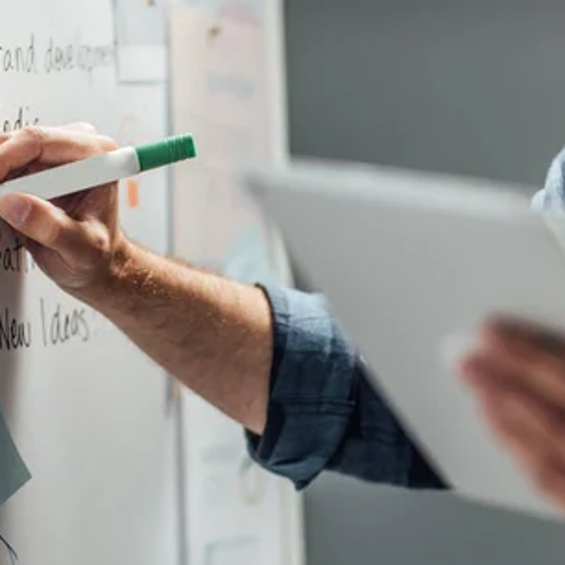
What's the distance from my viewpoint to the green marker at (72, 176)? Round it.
About 106 cm from the camera.
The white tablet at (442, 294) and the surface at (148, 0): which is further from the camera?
I'd go with the surface at (148, 0).
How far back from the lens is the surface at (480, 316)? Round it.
The surface at (480, 316) sits about 82 cm away.
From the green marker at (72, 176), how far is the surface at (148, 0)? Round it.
28 cm or so.
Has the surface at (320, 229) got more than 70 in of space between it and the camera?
No
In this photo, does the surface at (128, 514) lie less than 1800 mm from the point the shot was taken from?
Yes
